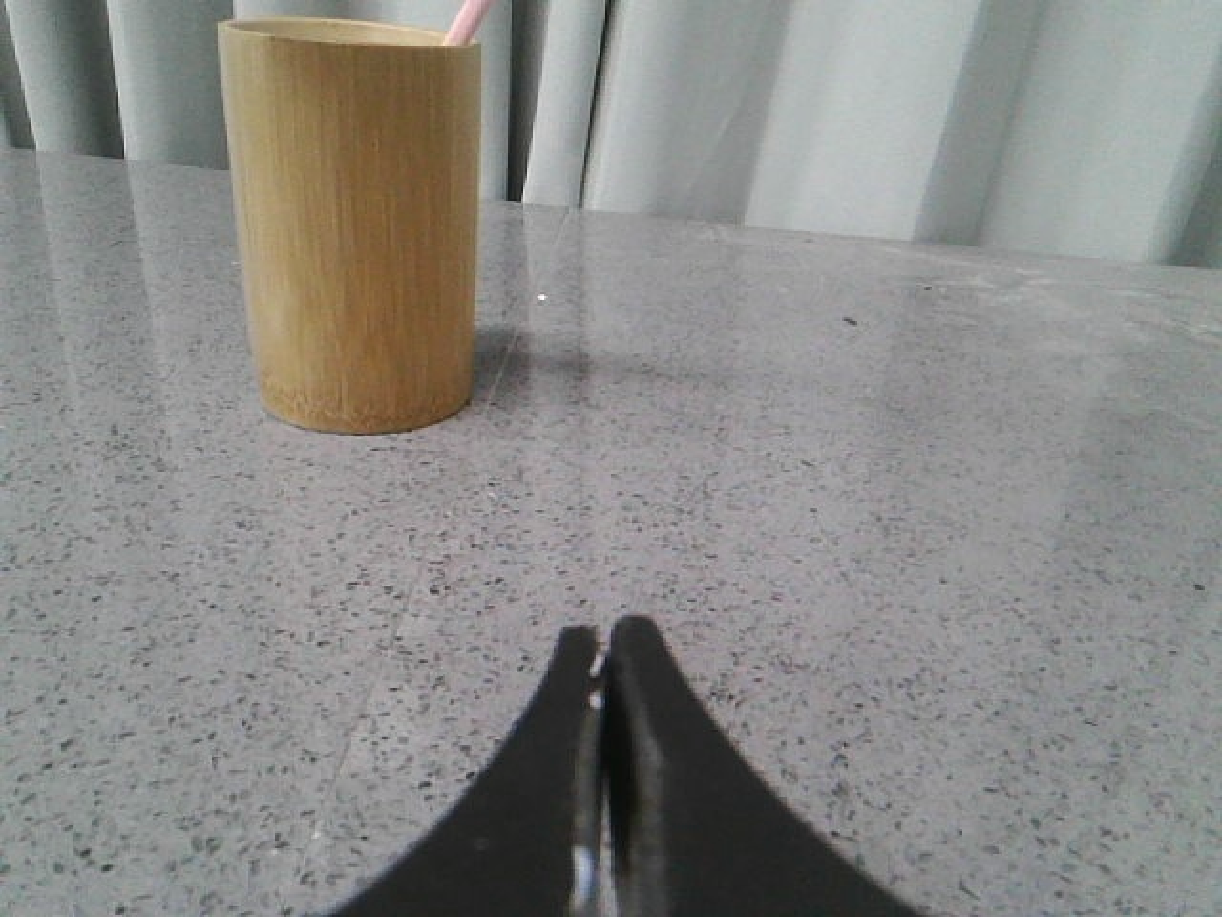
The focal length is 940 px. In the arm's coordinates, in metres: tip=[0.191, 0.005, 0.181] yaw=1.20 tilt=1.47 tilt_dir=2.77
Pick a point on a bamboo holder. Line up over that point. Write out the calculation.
Bamboo holder: at (350, 115)
Going straight down, the gripper lands: below the picture
Error right in the picture ≈ -0.080 m
Error up in the picture ≈ 0.200 m
Picture right, in the arm's axes = (cos(yaw), sin(yaw)) = (cos(1.20), sin(1.20)) = (0.362, 0.932)
Picture up, in the arm's axes = (-sin(yaw), cos(yaw)) = (-0.932, 0.362)
Move = error right × picture right + error up × picture up = -0.080 × (0.362, 0.932) + 0.200 × (-0.932, 0.362) = (-0.215, -0.002) m
New position = tip + move = (0.191, 0.005) + (-0.215, -0.002) = (-0.024, 0.003) m
Distance to move = √((-0.215)² + (-0.002)²) = 0.215 m
Lined up already (within 0.02 m)? 0.215 ≥ 0.02, so no
